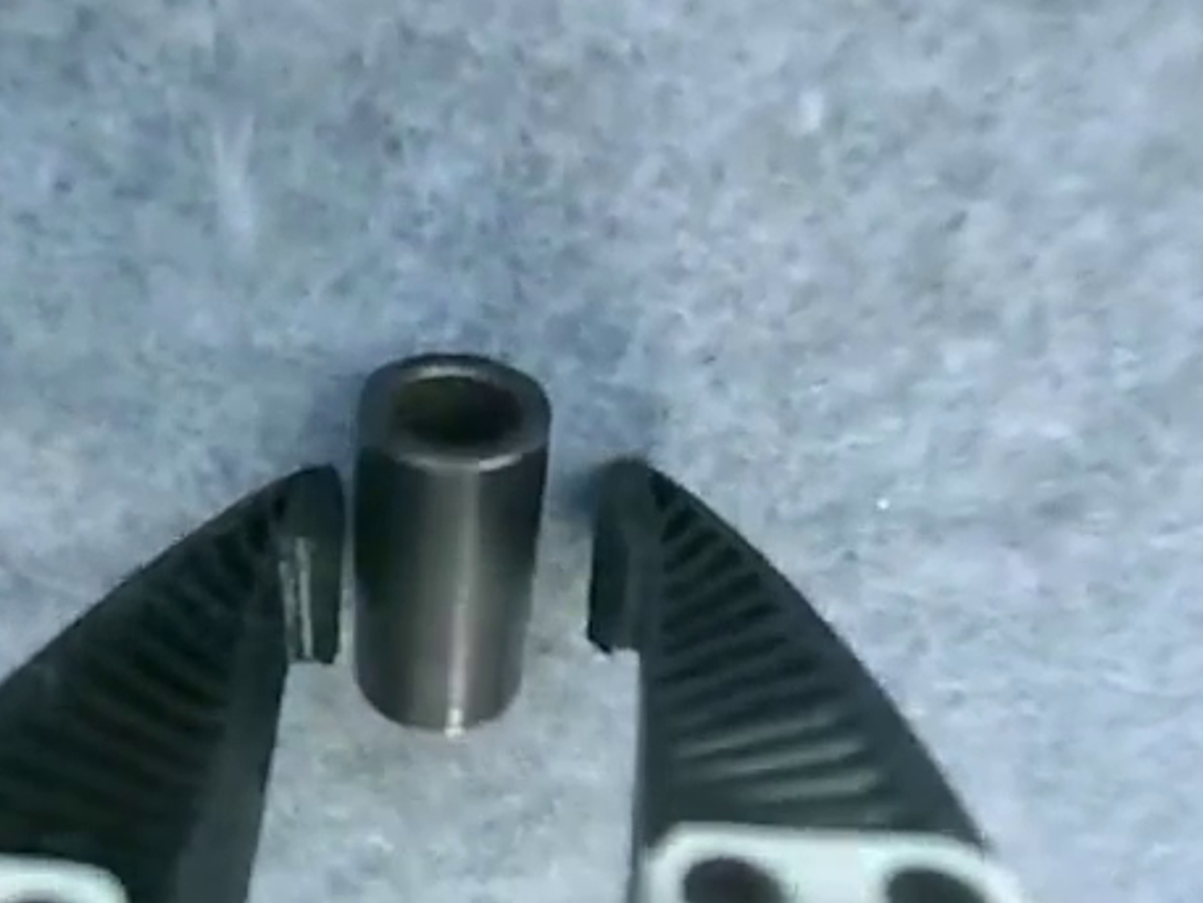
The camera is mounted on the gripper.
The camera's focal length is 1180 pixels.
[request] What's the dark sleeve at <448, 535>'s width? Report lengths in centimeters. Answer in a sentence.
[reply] The dark sleeve at <448, 535> is approximately 1.7 cm in width.
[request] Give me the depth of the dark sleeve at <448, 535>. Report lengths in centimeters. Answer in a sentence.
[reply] The camera is separated from the dark sleeve at <448, 535> by 10.6 cm.
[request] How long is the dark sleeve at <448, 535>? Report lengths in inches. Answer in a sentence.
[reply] In real life, the dark sleeve at <448, 535> is about 1.5 in long.
